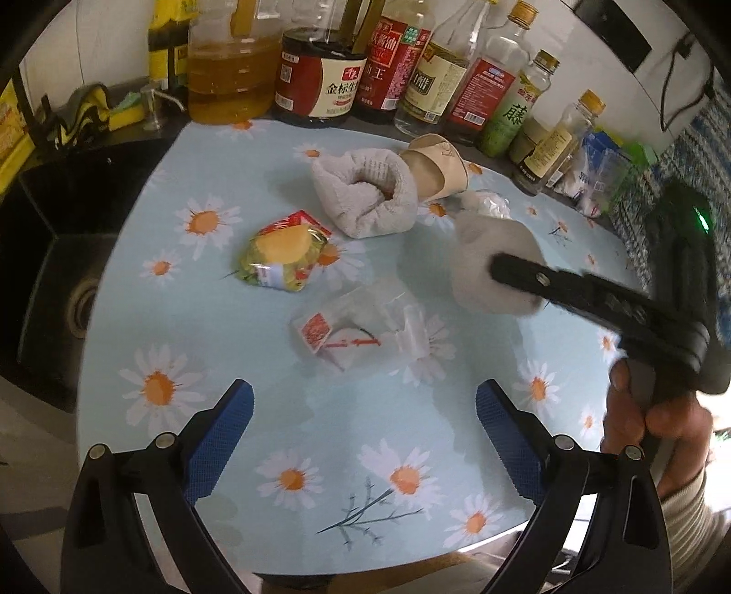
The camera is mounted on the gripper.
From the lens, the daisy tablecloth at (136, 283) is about 0.162 m away.
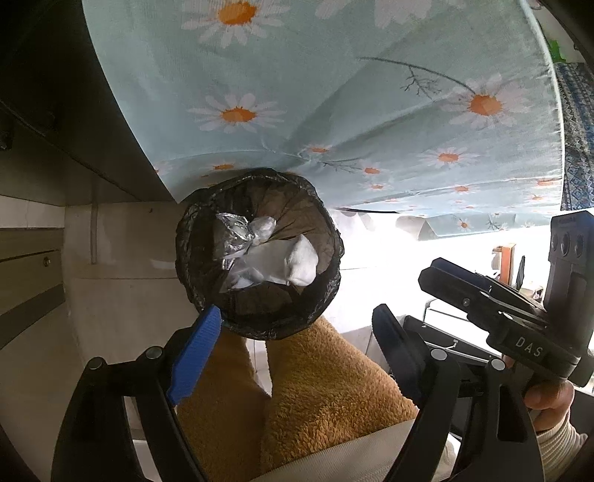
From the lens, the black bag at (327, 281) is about 0.376 m away.
